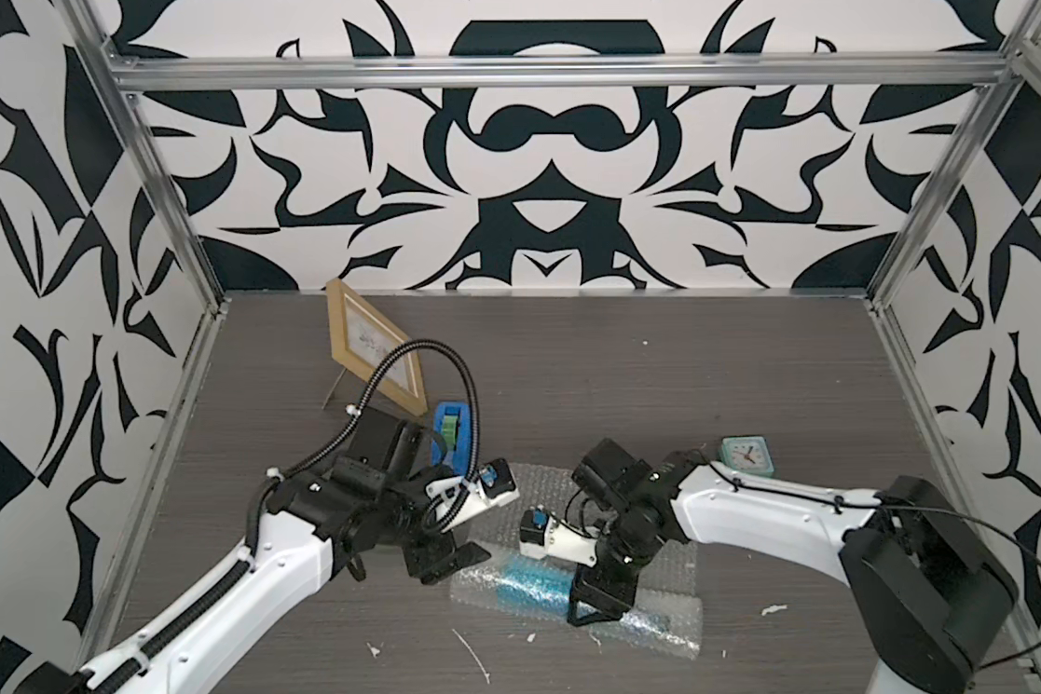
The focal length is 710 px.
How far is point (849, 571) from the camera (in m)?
0.482
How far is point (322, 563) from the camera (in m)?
0.552
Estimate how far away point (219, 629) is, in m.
0.472
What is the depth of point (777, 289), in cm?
127.4
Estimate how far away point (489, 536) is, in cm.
93.8
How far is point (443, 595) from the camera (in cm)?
88.7
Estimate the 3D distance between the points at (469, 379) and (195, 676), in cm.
34.0
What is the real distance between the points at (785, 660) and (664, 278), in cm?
66.2
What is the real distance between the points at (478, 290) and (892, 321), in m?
0.743
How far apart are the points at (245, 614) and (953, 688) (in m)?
0.481
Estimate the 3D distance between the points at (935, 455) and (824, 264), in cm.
36.4
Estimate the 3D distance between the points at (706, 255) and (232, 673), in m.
0.990
